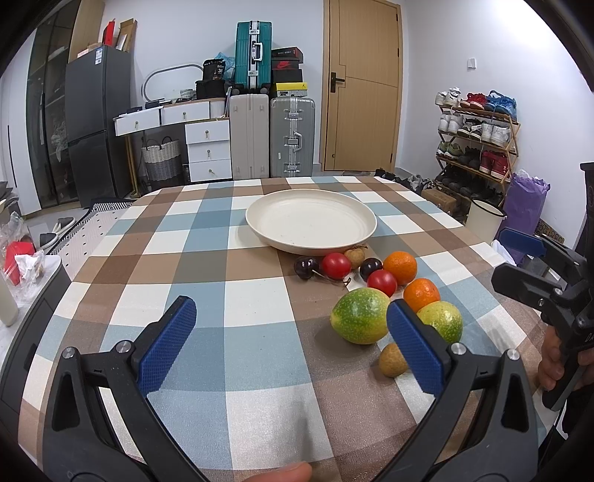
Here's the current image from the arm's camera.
Measured in 3D, the distance from the tabletop at column 222, row 259 to the plate at column 310, row 222 is 15.2 centimetres.
The tabletop at column 222, row 259 is at a depth of 27.8 centimetres.
Checking the spot at pixel column 446, row 326 against the plate at column 310, row 222, the farther from the camera turns out to be the plate at column 310, row 222.
distance from the spot at pixel column 376, row 253 to the spot at pixel column 214, row 344 is roughly 23.1 centimetres
From the spot at pixel column 291, row 147 to the spot at pixel column 446, row 326 it is 169.2 centimetres.
Along the camera's viewing axis, the spot at pixel column 327, row 279 is 24.5 centimetres out.
The picture puts the spot at pixel column 376, row 253 at a depth of 29.6 centimetres.
